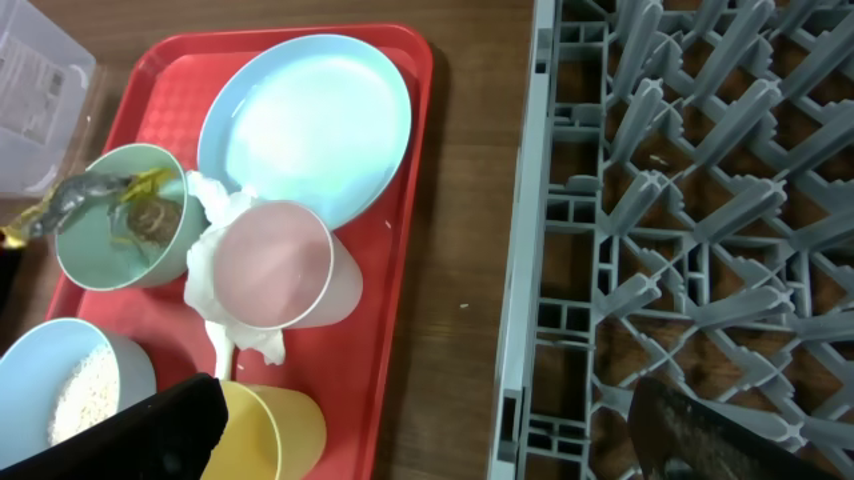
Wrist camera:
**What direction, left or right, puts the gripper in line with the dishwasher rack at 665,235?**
Right.

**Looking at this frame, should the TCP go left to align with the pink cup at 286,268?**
Yes.

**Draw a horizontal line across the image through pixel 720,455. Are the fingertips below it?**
No.

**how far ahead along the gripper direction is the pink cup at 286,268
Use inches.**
7.9 in.

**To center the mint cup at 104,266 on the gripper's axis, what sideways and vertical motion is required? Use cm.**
24.5 cm left and 8.4 cm down.

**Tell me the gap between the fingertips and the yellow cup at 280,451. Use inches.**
6.4 in.

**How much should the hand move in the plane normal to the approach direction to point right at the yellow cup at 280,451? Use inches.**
2.9 in left and 4.7 in down.

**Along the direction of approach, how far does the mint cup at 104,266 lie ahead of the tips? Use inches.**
8.5 in.

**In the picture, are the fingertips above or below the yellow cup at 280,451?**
Above.

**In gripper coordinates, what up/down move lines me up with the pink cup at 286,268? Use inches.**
3.0 in down.

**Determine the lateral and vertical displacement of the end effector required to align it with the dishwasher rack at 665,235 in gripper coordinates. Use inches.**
6.0 in right and 1.6 in down.

